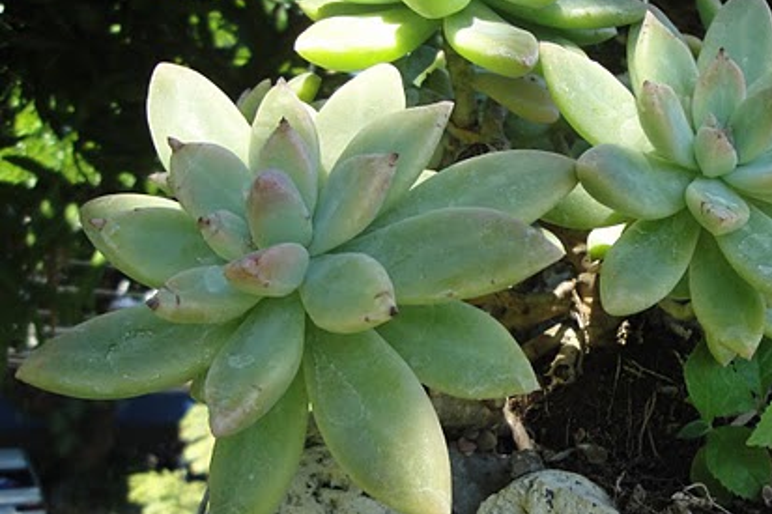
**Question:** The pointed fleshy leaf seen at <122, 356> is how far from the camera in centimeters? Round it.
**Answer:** ~43 cm

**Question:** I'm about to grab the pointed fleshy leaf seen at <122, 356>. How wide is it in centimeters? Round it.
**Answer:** ~2 cm

